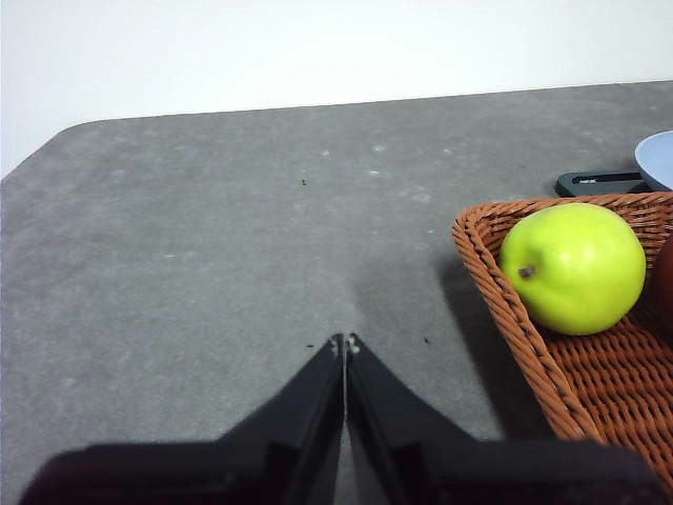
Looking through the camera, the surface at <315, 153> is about 56.8 centimeters away.
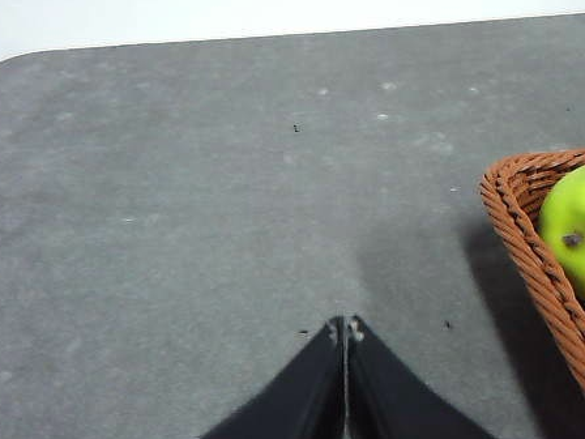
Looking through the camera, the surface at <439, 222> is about 36.7 centimeters away.
